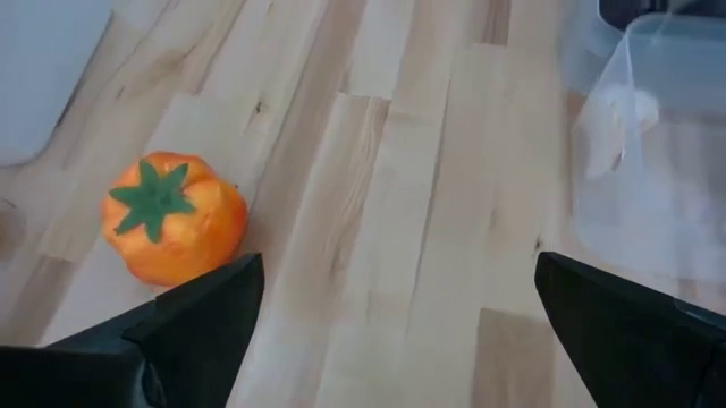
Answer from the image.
[INFO] the green star-shaped calyx side relative to gripper (left/right): Left.
[INFO] measured depth of the green star-shaped calyx: 196 millimeters.
